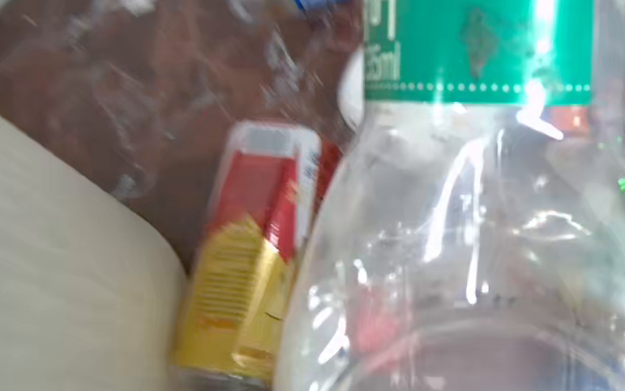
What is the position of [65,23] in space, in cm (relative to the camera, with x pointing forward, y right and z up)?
(52.9, -19.2, 13.6)

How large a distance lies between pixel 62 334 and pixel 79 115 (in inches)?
9.84

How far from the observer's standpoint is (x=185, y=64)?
1.568 feet

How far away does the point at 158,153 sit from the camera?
1.495 ft

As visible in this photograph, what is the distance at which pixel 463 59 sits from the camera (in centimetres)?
6.4

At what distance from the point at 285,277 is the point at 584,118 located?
27.5 centimetres

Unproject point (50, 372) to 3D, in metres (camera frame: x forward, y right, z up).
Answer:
(0.271, -0.100, -0.067)

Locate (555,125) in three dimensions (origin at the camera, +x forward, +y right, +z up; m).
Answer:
(0.064, 0.031, 0.008)

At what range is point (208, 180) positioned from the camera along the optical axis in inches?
17.10

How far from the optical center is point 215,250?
1.113ft

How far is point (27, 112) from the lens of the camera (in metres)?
0.51

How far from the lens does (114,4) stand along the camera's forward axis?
522mm

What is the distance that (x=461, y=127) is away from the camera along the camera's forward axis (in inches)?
2.61

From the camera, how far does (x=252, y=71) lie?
1.497ft
